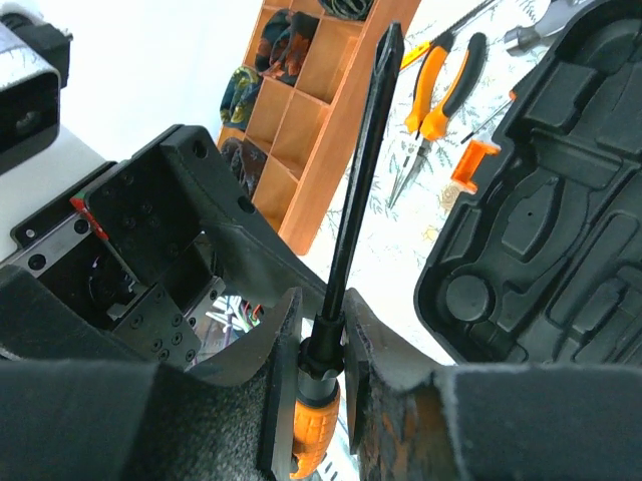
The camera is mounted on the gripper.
The point at (223, 78) lies at roughly 674 millimeters from the camera.
The 3D distance between the point at (547, 197) and the point at (478, 201) comes to 44 millimeters.
The real-world distance between the point at (613, 273) and the point at (451, 104) is approximately 180 millimeters.
The scene depth at the point at (451, 104) is 332 millimeters.
